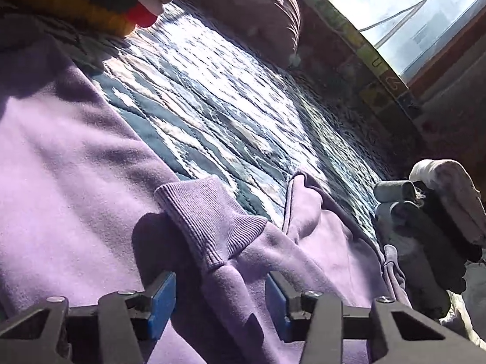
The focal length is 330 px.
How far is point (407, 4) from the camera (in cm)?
132.0
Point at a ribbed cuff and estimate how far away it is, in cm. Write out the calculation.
Location: (217, 230)
Edges: (192, 180), (239, 252)
Size in the image = sqrt((239 - 192)^2 + (252 - 180)^2) = 86 px
True size ≈ 4.8 cm
Depth = focal length * true size / size in the image = 330 * 4.8 / 86 = 18.4 cm
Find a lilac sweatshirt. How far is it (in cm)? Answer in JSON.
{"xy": [73, 210], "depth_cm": 15.2}
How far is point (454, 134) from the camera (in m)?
1.575
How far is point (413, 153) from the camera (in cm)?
174.0
